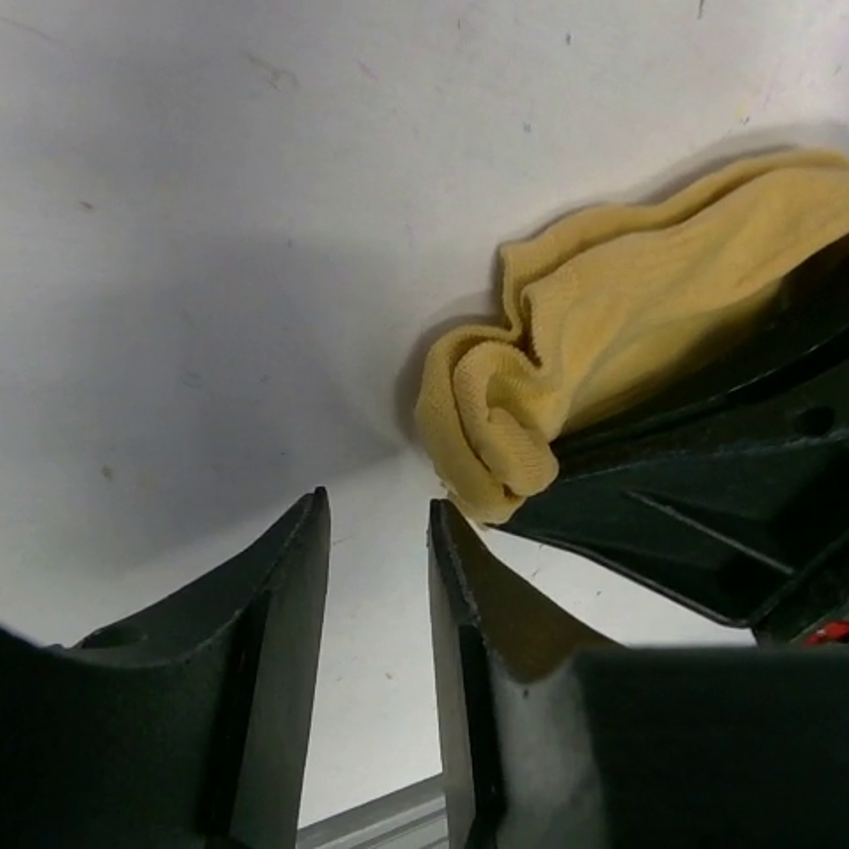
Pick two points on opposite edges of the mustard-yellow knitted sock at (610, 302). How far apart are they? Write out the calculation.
Real size ≈ 12.5 cm
Edge pixels: (424, 443), (812, 150)
Apparent size = sqrt((812 - 424)^2 + (443 - 150)^2) = 486 px
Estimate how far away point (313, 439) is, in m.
0.155
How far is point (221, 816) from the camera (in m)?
0.073
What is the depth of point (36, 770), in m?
0.040
